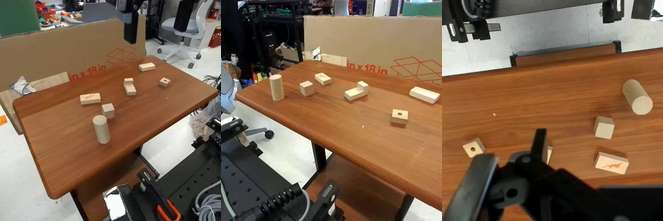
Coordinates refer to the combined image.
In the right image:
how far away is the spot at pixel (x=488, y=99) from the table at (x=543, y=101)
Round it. 10cm.
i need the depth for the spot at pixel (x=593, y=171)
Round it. 46cm.
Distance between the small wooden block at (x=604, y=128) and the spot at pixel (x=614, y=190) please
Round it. 31cm.
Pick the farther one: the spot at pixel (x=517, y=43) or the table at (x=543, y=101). The spot at pixel (x=517, y=43).
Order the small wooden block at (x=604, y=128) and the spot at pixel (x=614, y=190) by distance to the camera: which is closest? The spot at pixel (x=614, y=190).
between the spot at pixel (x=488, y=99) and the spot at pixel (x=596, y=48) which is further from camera The spot at pixel (x=596, y=48).
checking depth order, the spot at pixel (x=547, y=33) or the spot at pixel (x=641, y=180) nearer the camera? The spot at pixel (x=641, y=180).
